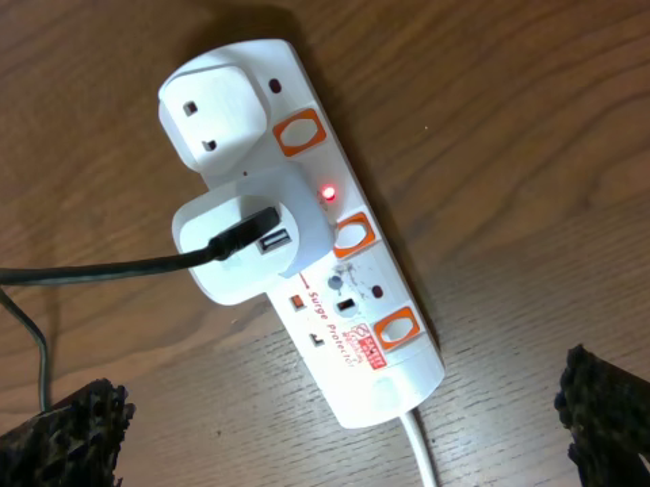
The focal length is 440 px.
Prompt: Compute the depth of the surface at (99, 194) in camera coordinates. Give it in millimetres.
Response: Looks like 251mm.

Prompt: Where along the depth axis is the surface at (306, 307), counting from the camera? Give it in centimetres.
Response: Somewhere near 22.5cm.

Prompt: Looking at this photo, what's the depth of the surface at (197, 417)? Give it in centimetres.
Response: Somewhere near 28.7cm.

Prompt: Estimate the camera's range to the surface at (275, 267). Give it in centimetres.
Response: I'd estimate 18.5cm.

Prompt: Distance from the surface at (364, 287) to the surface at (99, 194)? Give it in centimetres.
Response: Somewhere around 16.1cm.

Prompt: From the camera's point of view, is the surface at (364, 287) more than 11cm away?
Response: Yes.

